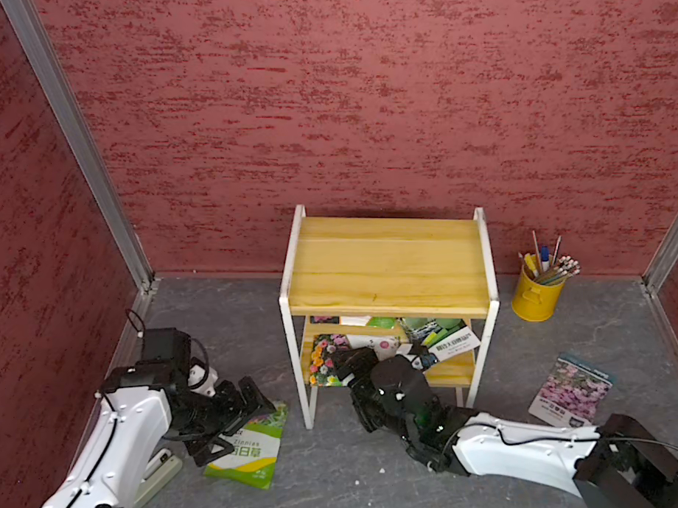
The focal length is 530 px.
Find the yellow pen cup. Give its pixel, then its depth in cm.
(538, 294), 108.8 cm
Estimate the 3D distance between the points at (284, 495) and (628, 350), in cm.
75.4
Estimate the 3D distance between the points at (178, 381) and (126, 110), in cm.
59.0
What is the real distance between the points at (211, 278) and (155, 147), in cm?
31.6
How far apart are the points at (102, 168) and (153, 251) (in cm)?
23.2
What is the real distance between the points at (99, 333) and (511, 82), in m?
0.920
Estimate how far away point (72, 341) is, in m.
0.997
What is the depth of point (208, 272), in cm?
125.0
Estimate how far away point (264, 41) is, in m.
0.861
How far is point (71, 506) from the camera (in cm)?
44.6
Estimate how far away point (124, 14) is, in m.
0.835
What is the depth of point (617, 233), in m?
1.181
